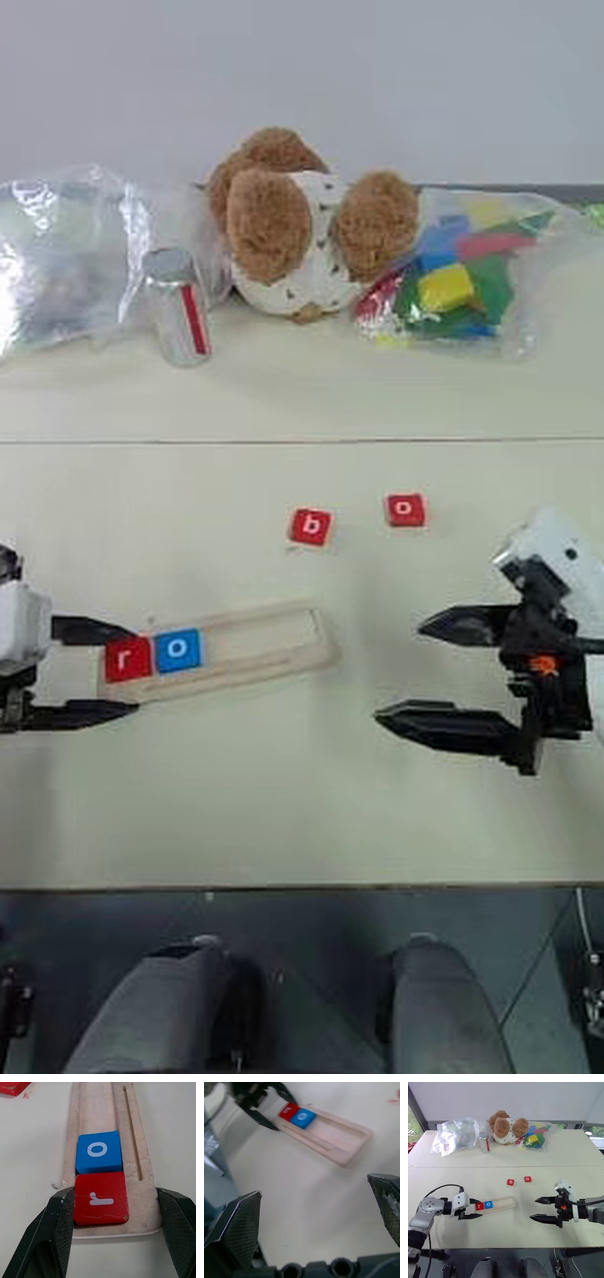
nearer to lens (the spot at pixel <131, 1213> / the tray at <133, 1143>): the spot at pixel <131, 1213>
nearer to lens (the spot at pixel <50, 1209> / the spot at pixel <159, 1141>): the spot at pixel <50, 1209>
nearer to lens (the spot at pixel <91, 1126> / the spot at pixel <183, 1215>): the spot at pixel <183, 1215>
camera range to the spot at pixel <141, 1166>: 4 in
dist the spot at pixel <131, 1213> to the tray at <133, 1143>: 2 in
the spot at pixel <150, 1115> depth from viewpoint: 5 in
